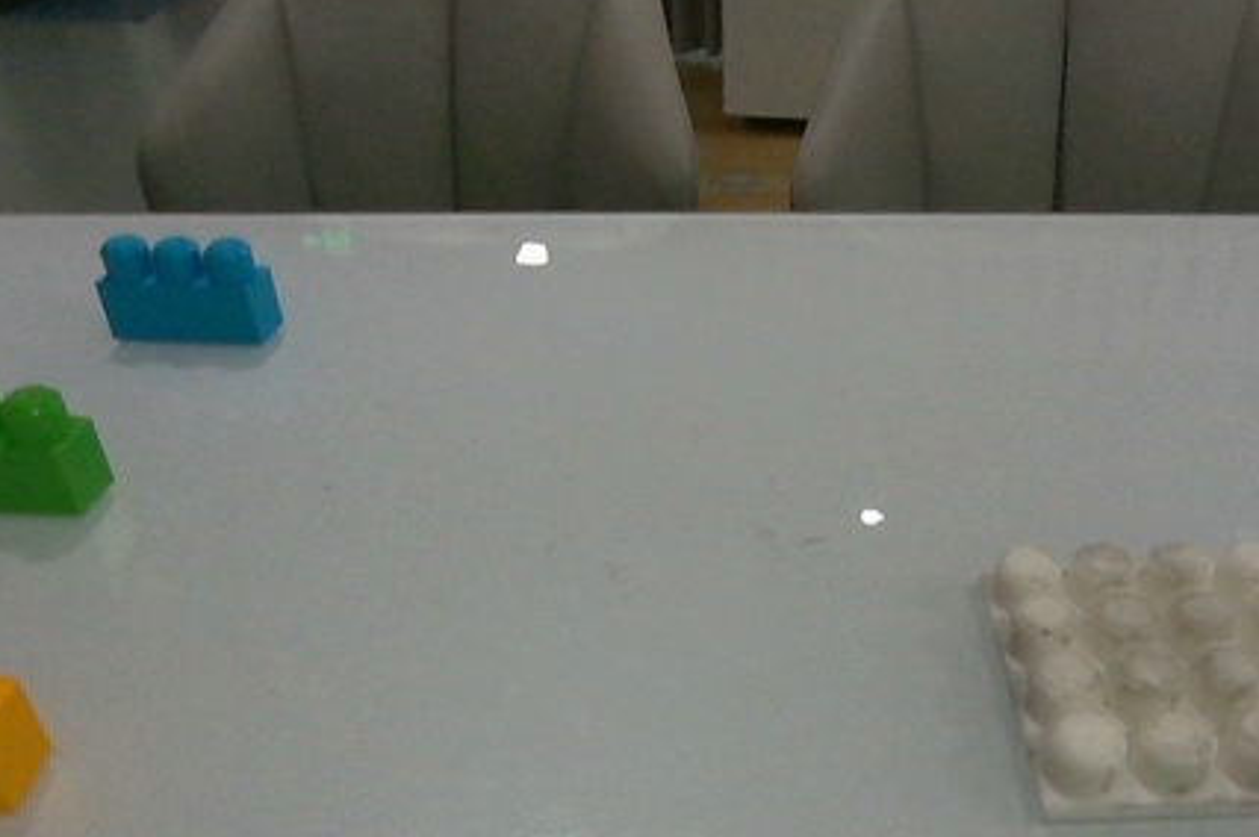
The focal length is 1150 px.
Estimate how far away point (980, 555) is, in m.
0.495
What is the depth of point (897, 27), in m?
0.978
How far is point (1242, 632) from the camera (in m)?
0.448
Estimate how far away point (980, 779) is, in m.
0.414
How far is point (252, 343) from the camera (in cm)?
69.3
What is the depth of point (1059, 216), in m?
1.040
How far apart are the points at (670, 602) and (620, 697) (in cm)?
5.9
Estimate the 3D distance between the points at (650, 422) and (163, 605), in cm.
26.9
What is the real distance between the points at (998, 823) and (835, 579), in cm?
14.3
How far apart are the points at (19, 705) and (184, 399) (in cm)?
30.2
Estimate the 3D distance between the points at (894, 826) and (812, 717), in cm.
6.5
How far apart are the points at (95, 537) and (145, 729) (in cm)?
11.5
